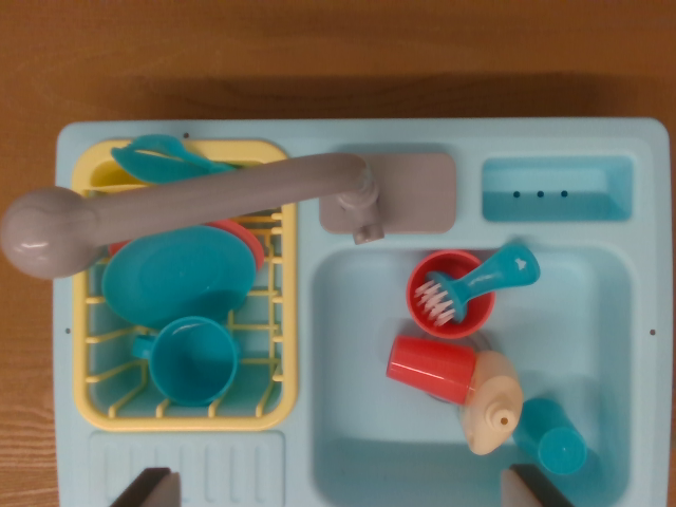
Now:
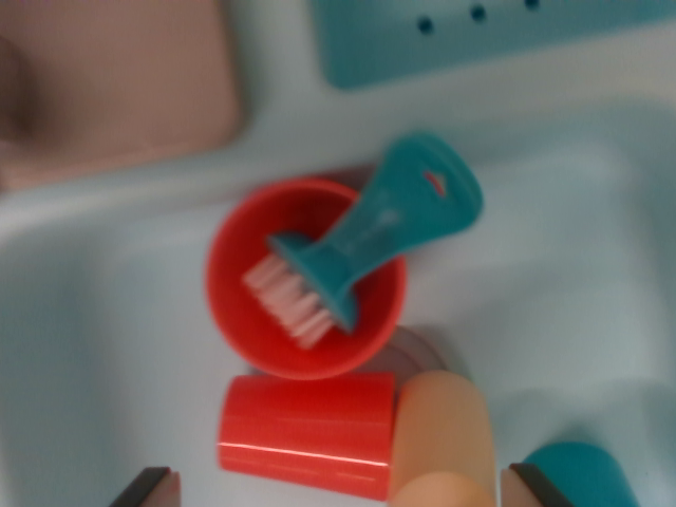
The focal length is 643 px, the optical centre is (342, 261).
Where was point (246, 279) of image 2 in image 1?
[419, 289]
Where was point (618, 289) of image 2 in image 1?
[580, 330]
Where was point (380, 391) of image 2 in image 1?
[468, 352]
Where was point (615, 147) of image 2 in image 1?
[589, 264]
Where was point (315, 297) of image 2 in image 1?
[451, 302]
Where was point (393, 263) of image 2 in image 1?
[490, 294]
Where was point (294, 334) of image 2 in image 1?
[435, 318]
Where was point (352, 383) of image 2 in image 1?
[455, 347]
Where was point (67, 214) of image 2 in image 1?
[364, 246]
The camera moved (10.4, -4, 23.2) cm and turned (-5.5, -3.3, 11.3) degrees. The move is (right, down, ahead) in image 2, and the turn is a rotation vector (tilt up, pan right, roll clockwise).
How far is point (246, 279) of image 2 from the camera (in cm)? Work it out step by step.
Same point in image 1: (419, 289)
Lens distortion: small
Without the rotation = (419, 289) rotated by (5.5, 3.3, -11.3) degrees = (455, 208)
Parallax in x = 455 - 246 = 209 px
Pixels from centre = 455 - 342 = 113 px
Depth = (focal length × move right - pixels from centre × move ahead) / parallax = (643 × 10.4 - 113 × 23.2) / 209 = (6687.2 - 2621.6) / 209 = 4065.6 / 209 = 19.5 cm
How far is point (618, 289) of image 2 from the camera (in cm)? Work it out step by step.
Same point in image 1: (580, 330)
Lens distortion: small
Without the rotation = (580, 330) rotated by (5.5, 3.3, -11.3) degrees = (625, 217)
Parallax in y = 217 - 289 = -72 px
Pixels from centre = 217 - 261 = -44 px
Depth = (focal length × move down - pixels from centre × move ahead) / parallax = (643 × (-4) - (-44) × 23.2) / (-72) = (-2572 - (-1020.8)) / (-72) = -1551.2 / (-72) = 21.5 cm
